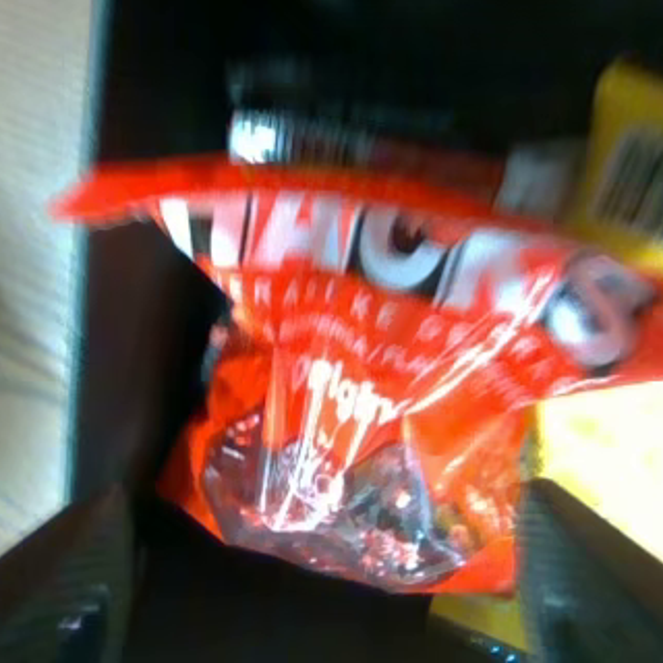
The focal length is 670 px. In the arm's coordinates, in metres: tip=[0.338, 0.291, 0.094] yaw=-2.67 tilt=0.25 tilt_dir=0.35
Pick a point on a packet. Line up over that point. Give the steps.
Packet: at (429, 313)
Going straight down, the gripper lands at: (375, 365)
Gap right in the picture ≈ 0.011 m
Gap up in the picture ≈ 0.012 m
Picture right, in the arm's axes = (cos(yaw), sin(yaw)) = (cos(-2.67), sin(-2.67)) = (-0.891, -0.454)
Picture up, in the arm's axes = (-sin(yaw), cos(yaw)) = (0.454, -0.891)
Move = gap right · picture right + gap up · picture up = 0.011 · (-0.891, -0.454) + 0.012 · (0.454, -0.891) = (-0.004, -0.016) m
Target = tip + move = (0.338, 0.291) + (-0.004, -0.016) = (0.334, 0.275) m
Distance to move = √((-0.004)² + (-0.016)²) = 0.016 m
Lined up already (within 0.02 m)? 0.016 < 0.02, so yes
